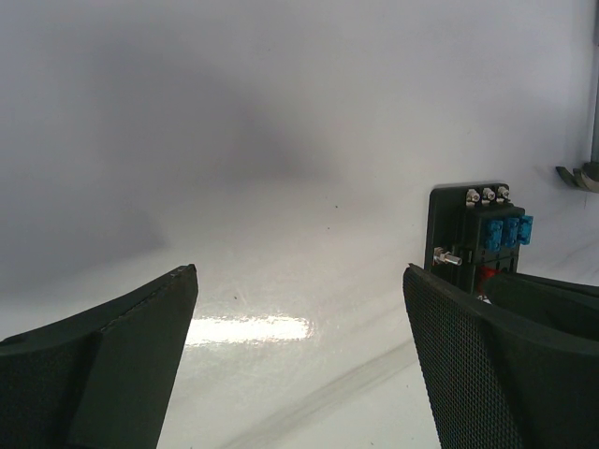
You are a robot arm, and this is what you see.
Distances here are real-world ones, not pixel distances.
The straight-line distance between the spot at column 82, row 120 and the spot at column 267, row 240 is 0.093 m.
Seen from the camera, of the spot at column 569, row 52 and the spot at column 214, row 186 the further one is the spot at column 569, row 52.
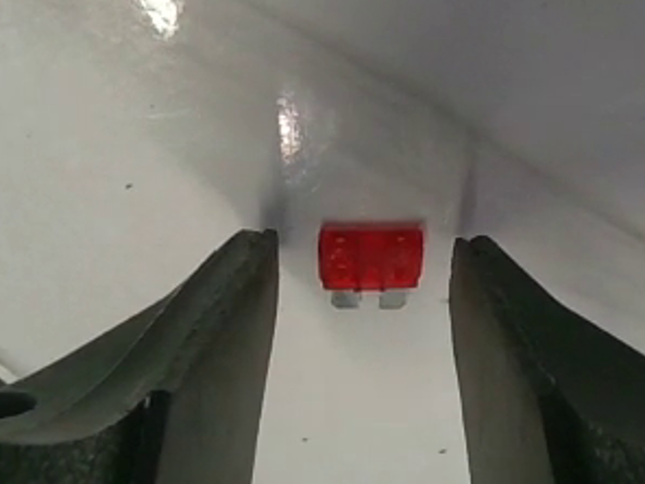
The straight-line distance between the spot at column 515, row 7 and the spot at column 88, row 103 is 0.068 m.
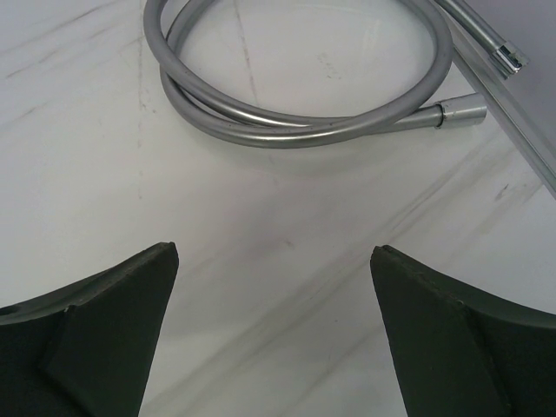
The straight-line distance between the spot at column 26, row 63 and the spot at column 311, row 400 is 0.346 m.
